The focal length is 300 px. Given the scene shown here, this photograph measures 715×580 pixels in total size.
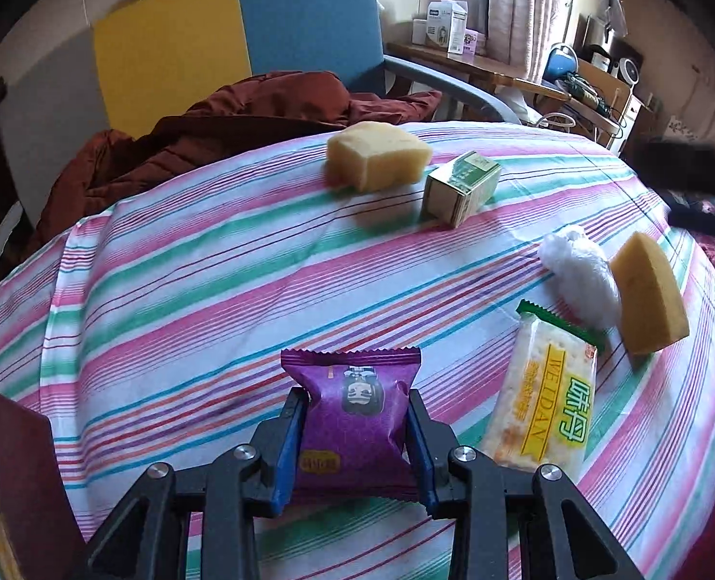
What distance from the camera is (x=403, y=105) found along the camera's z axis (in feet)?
1.30

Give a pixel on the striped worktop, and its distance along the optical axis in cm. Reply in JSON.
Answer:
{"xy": [200, 290], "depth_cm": 15.7}

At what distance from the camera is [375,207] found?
0.20 meters

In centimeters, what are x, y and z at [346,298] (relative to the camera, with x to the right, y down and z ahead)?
(-0.6, 0.5, 15.7)

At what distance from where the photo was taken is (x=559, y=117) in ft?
2.32

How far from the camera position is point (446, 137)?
0.958 ft

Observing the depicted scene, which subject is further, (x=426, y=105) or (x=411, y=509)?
(x=426, y=105)

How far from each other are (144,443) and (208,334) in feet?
0.22

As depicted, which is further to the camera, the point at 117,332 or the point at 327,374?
the point at 117,332

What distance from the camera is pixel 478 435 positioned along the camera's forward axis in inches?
4.55

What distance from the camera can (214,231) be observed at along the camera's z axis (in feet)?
0.61

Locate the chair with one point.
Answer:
(307, 29)

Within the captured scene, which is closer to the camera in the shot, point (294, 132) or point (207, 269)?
point (207, 269)

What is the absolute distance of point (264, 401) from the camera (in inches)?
4.78

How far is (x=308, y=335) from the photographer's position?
143mm

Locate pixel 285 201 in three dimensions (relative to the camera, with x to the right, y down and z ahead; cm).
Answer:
(-5.2, -6.5, 20.6)

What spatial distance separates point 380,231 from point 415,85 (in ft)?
3.75

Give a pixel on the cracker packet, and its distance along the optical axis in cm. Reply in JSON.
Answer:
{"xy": [543, 406], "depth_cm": 10.5}

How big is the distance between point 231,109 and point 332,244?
296mm

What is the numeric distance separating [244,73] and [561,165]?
70.2 cm

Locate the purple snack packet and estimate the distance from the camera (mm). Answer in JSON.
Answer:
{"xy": [352, 415], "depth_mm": 89}

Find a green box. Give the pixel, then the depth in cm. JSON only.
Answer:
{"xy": [461, 188], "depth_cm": 17.9}
